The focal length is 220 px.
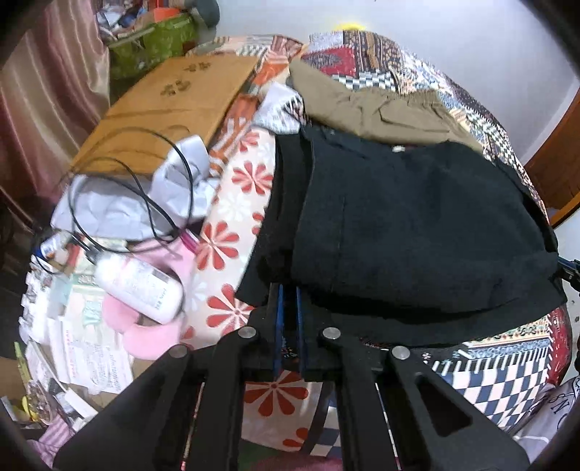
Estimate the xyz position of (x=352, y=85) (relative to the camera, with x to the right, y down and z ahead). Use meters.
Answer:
(0.129, -0.314, 0.386)

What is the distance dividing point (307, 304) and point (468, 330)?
128 mm

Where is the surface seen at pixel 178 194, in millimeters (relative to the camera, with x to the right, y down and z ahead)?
(-153, -52, 272)

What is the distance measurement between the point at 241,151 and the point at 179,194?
0.405 feet

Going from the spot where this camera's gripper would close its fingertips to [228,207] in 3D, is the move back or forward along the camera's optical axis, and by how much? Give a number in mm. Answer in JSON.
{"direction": "forward", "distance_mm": 47}

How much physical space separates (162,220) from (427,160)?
0.391 m

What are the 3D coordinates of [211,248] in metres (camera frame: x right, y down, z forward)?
(-0.059, 0.011, 0.157)

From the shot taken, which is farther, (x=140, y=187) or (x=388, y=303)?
(x=140, y=187)

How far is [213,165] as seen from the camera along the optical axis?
0.358 metres

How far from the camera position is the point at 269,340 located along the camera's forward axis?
2.94 inches

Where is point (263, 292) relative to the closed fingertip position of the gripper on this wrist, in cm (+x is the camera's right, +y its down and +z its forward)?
(-1.9, 0.5, 1.6)

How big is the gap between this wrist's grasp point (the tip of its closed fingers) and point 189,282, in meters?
0.076

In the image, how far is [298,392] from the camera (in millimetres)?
110

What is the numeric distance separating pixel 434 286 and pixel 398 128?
26.4 cm

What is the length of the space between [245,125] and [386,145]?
0.901 ft

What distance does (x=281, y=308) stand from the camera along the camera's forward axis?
0.308 feet

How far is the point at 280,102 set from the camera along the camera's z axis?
25.3cm

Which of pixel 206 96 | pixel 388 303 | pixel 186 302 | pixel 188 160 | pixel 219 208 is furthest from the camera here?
pixel 206 96

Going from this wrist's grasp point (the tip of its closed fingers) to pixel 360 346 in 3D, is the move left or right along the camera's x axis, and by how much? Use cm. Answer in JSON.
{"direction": "right", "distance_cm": 2.4}

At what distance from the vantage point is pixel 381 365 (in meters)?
0.062

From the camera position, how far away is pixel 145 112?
1.151ft

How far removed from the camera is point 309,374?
63 millimetres

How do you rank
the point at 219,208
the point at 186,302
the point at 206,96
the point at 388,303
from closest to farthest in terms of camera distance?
the point at 388,303 < the point at 186,302 < the point at 219,208 < the point at 206,96

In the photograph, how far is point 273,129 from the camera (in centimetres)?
23.1

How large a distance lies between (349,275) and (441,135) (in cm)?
30.4

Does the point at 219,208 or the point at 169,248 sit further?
the point at 169,248

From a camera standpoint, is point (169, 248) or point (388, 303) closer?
point (388, 303)
